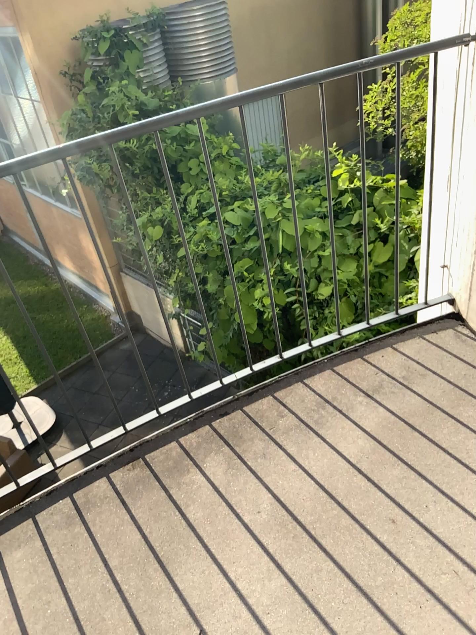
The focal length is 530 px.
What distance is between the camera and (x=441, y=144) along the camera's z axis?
1979 millimetres

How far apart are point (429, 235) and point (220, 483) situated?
136 cm

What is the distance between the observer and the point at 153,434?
1.90 metres

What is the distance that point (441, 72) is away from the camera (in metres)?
1.89

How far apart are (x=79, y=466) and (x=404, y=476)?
3.50ft

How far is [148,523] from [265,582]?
0.40m

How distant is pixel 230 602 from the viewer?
1370mm

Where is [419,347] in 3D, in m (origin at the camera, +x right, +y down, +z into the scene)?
(0.69, 0.12, 2.04)

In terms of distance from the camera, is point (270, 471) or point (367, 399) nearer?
point (270, 471)

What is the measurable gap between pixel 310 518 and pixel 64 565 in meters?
0.72

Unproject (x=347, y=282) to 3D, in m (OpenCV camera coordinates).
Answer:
(0.86, -0.26, 4.23)

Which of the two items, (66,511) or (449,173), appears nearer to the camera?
(66,511)

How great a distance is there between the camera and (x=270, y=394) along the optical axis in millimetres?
1961

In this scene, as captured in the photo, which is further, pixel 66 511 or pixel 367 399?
pixel 367 399

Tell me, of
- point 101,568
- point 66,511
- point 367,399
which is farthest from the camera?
point 367,399

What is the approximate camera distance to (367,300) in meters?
4.15

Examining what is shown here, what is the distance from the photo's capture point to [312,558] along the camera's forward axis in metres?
1.44

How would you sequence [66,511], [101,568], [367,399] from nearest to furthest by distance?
[101,568] < [66,511] < [367,399]

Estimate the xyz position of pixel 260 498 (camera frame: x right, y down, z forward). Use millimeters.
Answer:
(65, 553, 1614)

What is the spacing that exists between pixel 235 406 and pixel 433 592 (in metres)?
0.87

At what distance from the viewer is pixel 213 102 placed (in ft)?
4.82

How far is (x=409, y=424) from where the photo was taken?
1.75m

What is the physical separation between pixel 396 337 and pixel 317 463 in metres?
0.67
